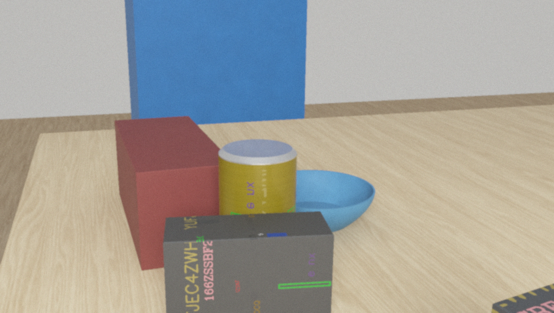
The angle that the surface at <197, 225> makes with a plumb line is 90°.
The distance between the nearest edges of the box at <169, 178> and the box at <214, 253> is 68 millimeters.
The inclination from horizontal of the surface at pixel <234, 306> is 90°.
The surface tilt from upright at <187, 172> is 2°.
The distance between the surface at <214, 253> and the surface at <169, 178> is 125 millimeters.
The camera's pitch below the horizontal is 16°.
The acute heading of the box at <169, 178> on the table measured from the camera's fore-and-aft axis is 20°.
